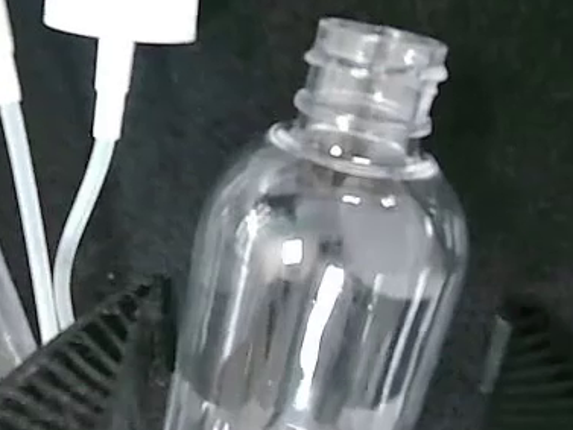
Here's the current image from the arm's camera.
Query: Between the thin dip tube seen at x=22, y=177 and the point at x=170, y=63, what's the distance?
(a) 7 cm
(b) 4 cm
Result: (b)
Query: The thin dip tube seen at x=22, y=177 closer than the point at x=253, y=210?
(a) No
(b) Yes
Result: (a)
Query: Estimate the camera's range to the point at x=458, y=20.
(a) 3 cm
(b) 24 cm
(c) 12 cm
(d) 6 cm
Result: (c)
Query: I need to know: is the point at x=348, y=368 over 5 cm from the camera?
(a) Yes
(b) No
Result: (a)
Query: Could you check if the point at x=170, y=63 is closer to the camera than 7 cm?
(a) No
(b) Yes
Result: (a)
